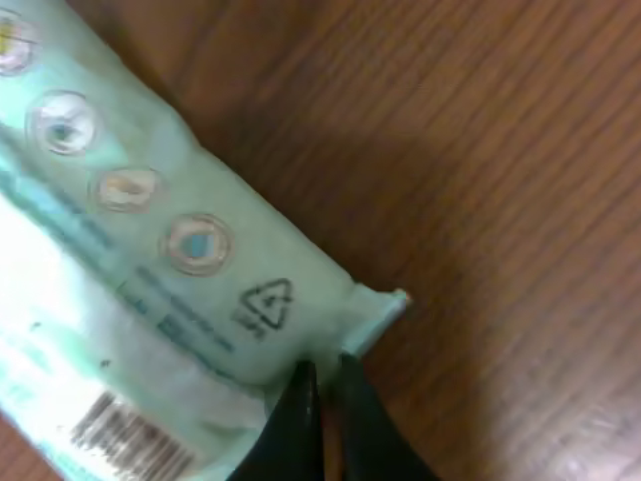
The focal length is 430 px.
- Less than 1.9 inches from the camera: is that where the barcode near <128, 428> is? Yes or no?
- no
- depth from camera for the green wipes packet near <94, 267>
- 3.8 inches
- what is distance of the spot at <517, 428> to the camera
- 3.6 inches
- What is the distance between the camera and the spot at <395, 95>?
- 3.8 inches
